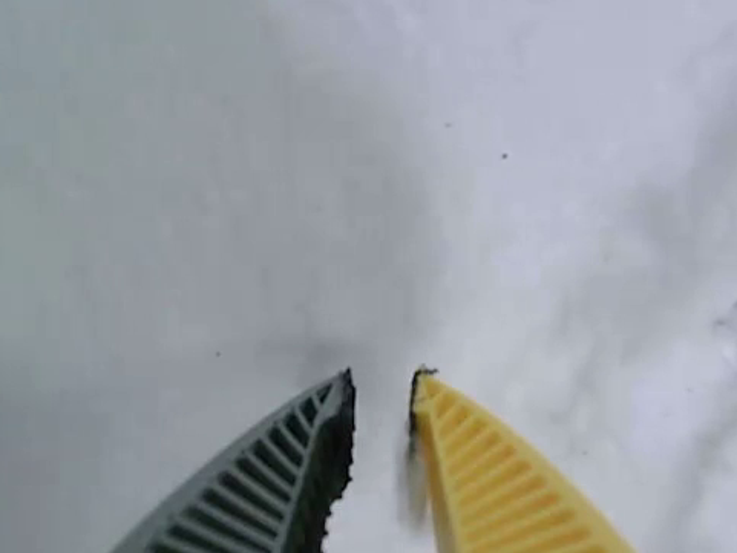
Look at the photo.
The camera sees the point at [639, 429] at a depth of 5.4in.
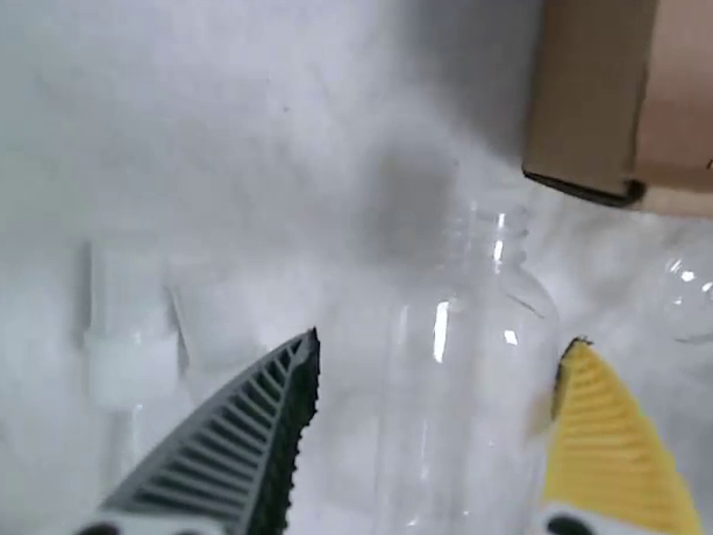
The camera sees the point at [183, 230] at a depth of 5.6in.
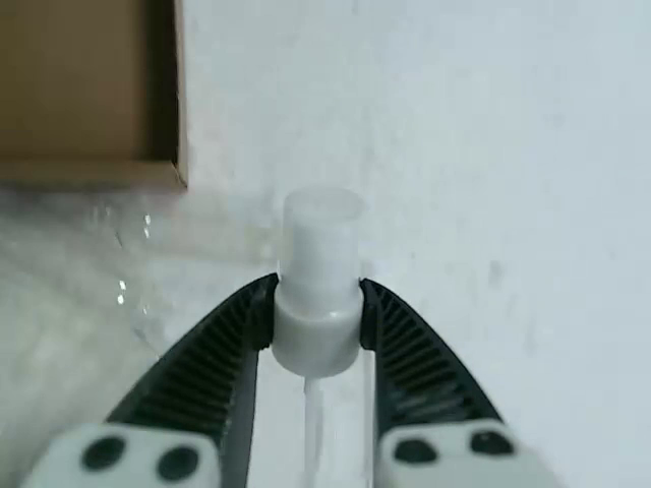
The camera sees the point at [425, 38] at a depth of 13.1in.
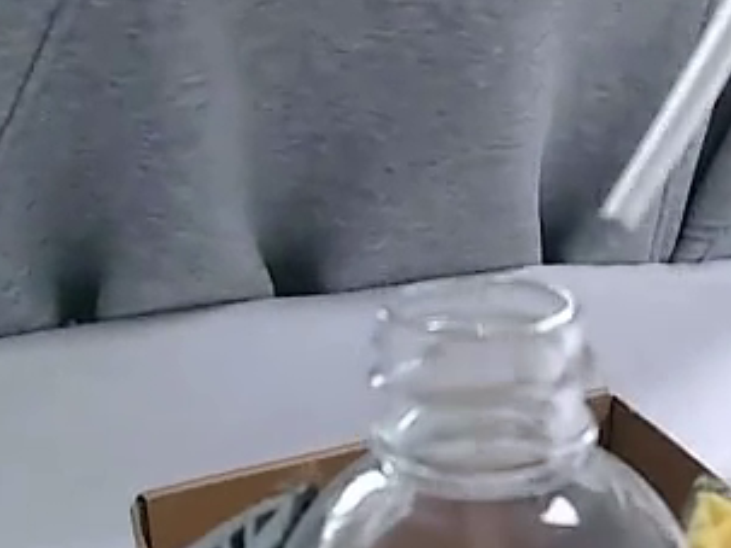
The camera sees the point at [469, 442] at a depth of 3.9in.
